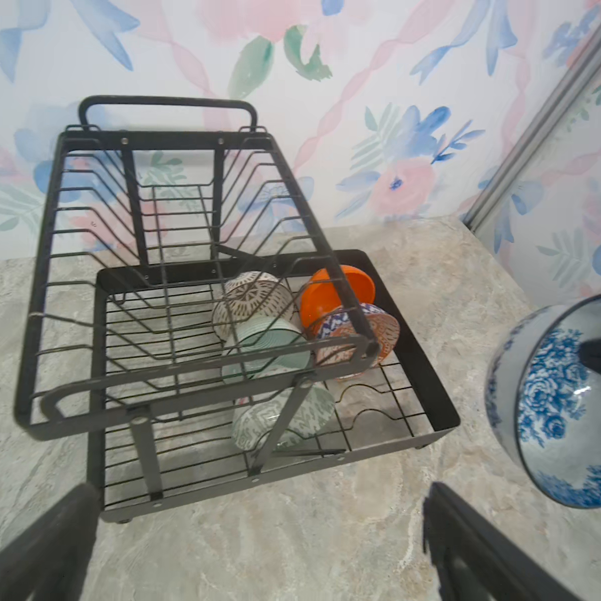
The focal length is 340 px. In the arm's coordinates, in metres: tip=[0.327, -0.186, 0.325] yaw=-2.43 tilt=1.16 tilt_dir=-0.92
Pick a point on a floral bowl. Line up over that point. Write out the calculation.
Floral bowl: at (587, 436)
Where the gripper would land: (212, 579)
Offset right in the image ~ 0.230 m
Offset up in the image ~ 0.058 m
Image right, in the arm's axes = (cos(yaw), sin(yaw)) = (cos(-2.43), sin(-2.43)) = (-0.757, -0.653)
Image up, in the arm's axes = (-sin(yaw), cos(yaw)) = (0.653, -0.757)
Move = offset right * image right + offset up * image up = 0.230 * (-0.757, -0.653) + 0.058 * (0.653, -0.757) = (-0.136, -0.194) m
Target = tip + move = (0.327, -0.186) + (-0.136, -0.194) = (0.191, -0.380) m
Length of the move = sqrt((-0.136)**2 + (-0.194)**2) = 0.237 m
Lined up before the move (within 0.02 m)? 0.237 >= 0.02, so no
